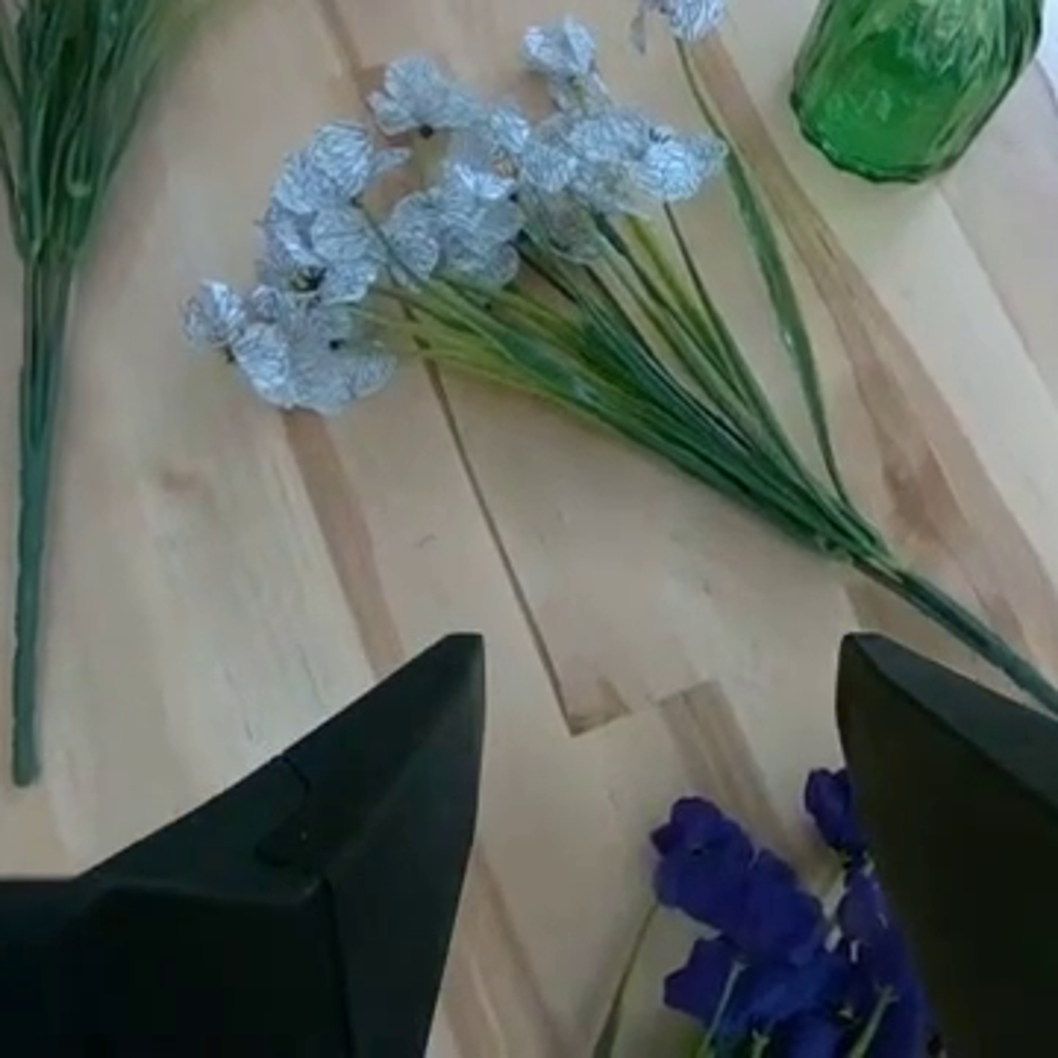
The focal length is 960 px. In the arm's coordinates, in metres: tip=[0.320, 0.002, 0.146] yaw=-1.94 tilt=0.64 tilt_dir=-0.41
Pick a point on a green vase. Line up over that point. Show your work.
Green vase: pixel (909, 63)
Going straight down, the gripper lands at: (618, 749)
Error right in the picture ≈ 0.083 m
Error up in the picture ≈ 0.188 m
Picture right, in the arm's axes = (cos(yaw), sin(yaw)) = (cos(-1.94), sin(-1.94)) = (-0.361, -0.933)
Picture up, in the arm's axes = (-sin(yaw), cos(yaw)) = (0.933, -0.361)
Move = error right × picture right + error up × picture up = 0.083 × (-0.361, -0.933) + 0.188 × (0.933, -0.361) = (0.145, -0.145) m
Target = tip + move = (0.320, 0.002) + (0.145, -0.145) = (0.465, -0.143) m
Distance to move = √(0.145² + (-0.145)²) = 0.205 m
Already lined up (within 0.02 m)? 0.205 ≥ 0.02, so no
